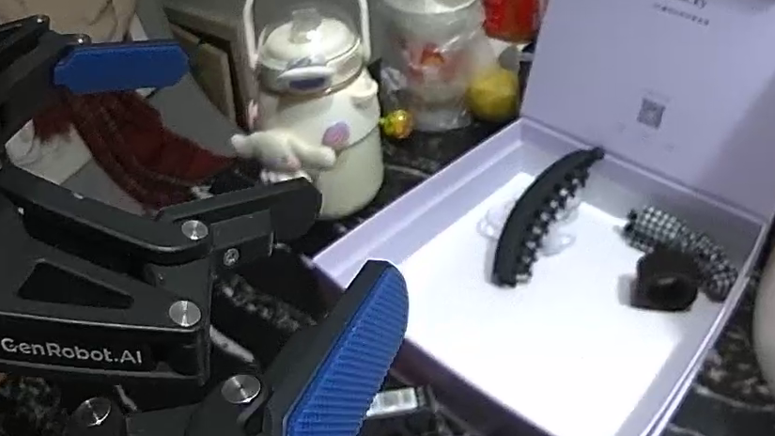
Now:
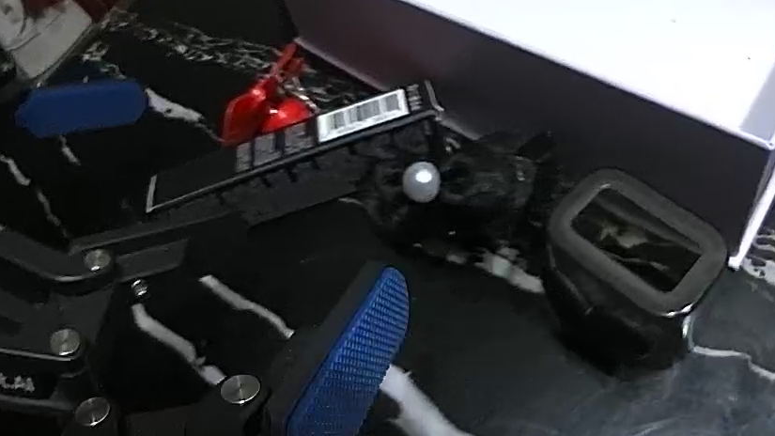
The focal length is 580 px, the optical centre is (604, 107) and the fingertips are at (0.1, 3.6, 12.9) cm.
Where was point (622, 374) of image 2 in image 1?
out of view
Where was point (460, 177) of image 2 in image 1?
out of view
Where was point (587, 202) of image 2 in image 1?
out of view
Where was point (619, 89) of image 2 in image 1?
[541, 432]
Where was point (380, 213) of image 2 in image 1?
out of view
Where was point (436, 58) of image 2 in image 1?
[430, 374]
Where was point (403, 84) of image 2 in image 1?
[412, 383]
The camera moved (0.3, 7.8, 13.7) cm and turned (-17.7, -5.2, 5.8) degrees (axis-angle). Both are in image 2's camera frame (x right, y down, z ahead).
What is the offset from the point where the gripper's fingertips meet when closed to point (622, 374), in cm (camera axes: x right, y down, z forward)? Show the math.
Match in image 1: out of view, so can't triangulate
Depth by eye ≈ 15.4 cm
Right of the camera ≈ 0.5 cm
Down from the camera ≈ 7.7 cm
Offset = (right, down, depth) − fingertips = (0.5, 7.7, 15.4) − (0.1, 3.6, 12.9) = (0.4, 4.1, 2.5) cm
Is that point where the fingertips would close? no
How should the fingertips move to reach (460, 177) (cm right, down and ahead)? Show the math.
Match in image 1: out of view, so can't triangulate
Depth by eye ≈ 15.8 cm
Right of the camera = (x − centre x) × depth / focal length = (460 − 604) × 15.8 / 580 = -3.9 cm
Down from the camera = (y − centre y) × depth / focal length = (177 − 107) × 15.8 / 580 = 1.9 cm
Offset = (right, down, depth) − fingertips = (-3.9, 1.9, 15.8) − (0.1, 3.6, 12.9) = (-4.0, -1.7, 2.9) cm
Is that point where the fingertips would close? no
